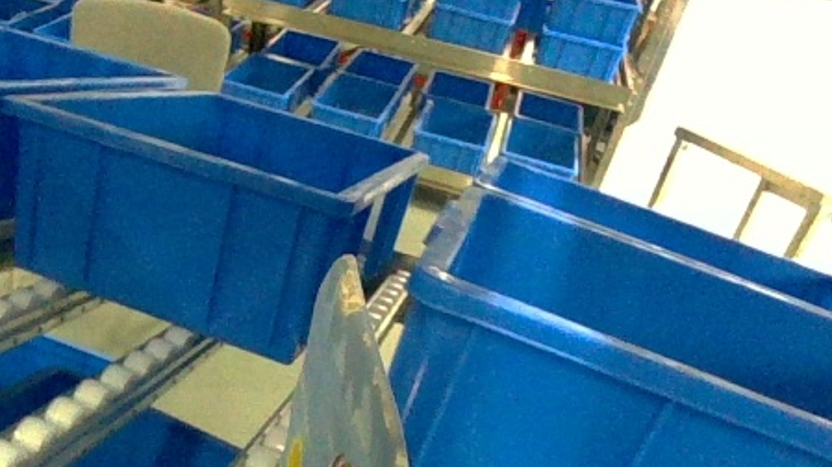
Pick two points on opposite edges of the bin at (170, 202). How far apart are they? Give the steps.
Physical span ≈ 43.0 cm
Edge pixels: (20, 158), (381, 266)
Span in pixels = √((381 − 20)² + (266 − 158)²) = 377 px
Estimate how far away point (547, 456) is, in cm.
38.8
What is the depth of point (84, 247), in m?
0.724
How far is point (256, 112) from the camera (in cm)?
102.3
